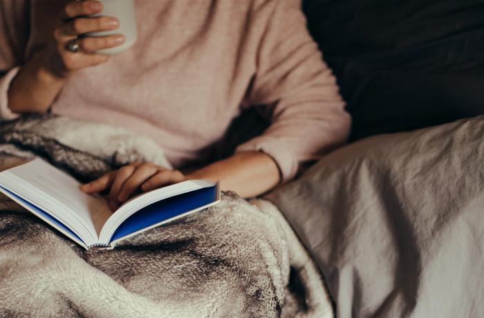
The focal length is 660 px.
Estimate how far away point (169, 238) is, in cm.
74.3
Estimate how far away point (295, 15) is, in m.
1.022
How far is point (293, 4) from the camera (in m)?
1.029
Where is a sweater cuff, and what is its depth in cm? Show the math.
Location: (274, 153)
Endpoints: (250, 139), (297, 169)
Size in the image = √((297 - 250)² + (169 - 139)²) = 56 px
Actual size ≈ 8.0 cm
Depth = focal length × actual size / size in the image = 660 × 8.0 / 56 = 94.3 cm
